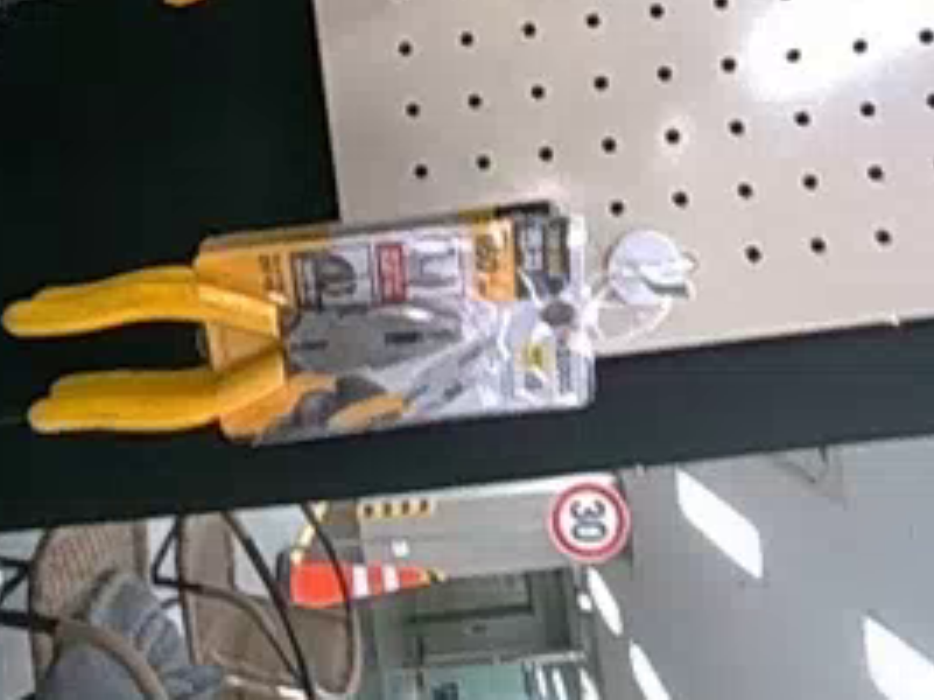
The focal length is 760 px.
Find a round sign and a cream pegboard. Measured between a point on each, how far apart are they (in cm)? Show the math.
Round sign: at (585, 512), depth ~ 205.8 cm
Cream pegboard: at (767, 68), depth ~ 34.4 cm
Offset in the image plane ~ 84.6 cm
Depth offset = 205.8 - 34.4 = 171.4 cm
Distance = sqrt(offset in the image plane**2 + depth offset**2) = sqrt(84.6**2 + 171.4**2) = 191.1 cm
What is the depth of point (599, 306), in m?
0.350
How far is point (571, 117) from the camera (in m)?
0.351
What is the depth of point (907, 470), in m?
1.355
